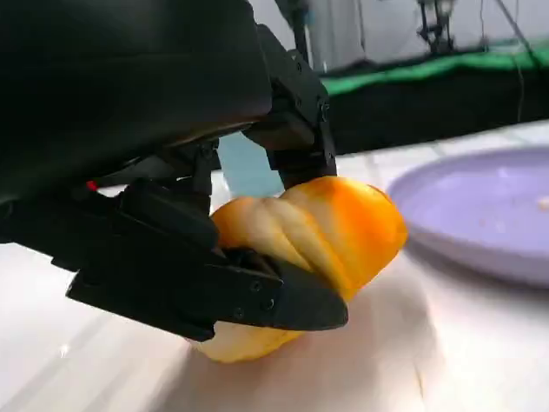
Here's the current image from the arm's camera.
### Let me know the depth of the roll @ x=330, y=227. (in m)
0.120

### The roll @ x=330, y=227 and the plate @ x=481, y=206: distance? (in m)
0.174

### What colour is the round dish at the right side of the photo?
The dish is light purple.

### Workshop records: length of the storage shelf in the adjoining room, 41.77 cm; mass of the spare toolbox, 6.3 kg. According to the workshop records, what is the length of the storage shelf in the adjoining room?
41.77 cm

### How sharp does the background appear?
It is blurry.

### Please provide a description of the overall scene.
A black robotic gripper holds an orange and yellow object resembling a bread roll above a pale surface. A round dish stands to the right, and green and black material runs across the background. Some dark equipment is visible near the top of the photo.

